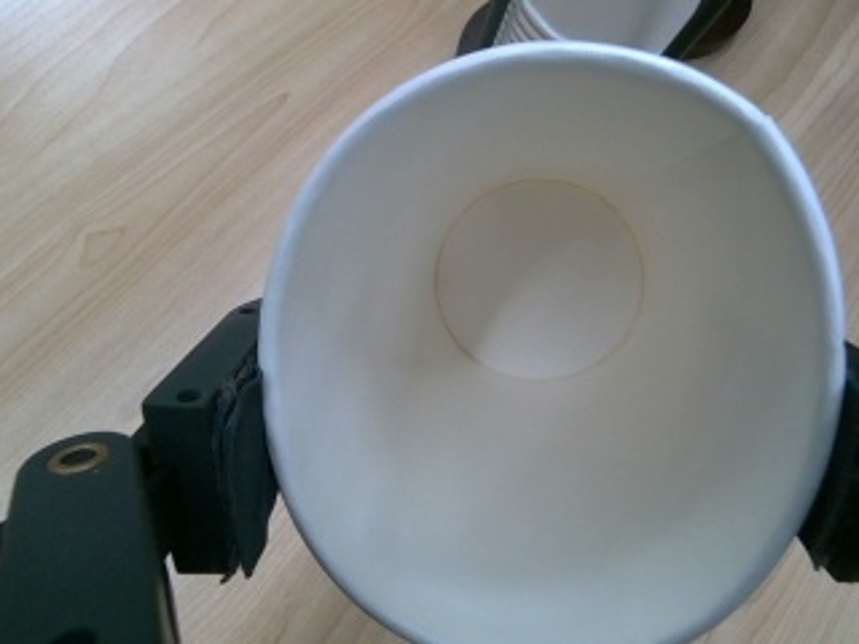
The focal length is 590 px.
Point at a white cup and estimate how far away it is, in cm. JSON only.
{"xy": [554, 339], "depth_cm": 13.5}
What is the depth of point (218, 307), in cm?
22.8
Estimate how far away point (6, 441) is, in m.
0.200
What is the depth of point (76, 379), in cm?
21.0
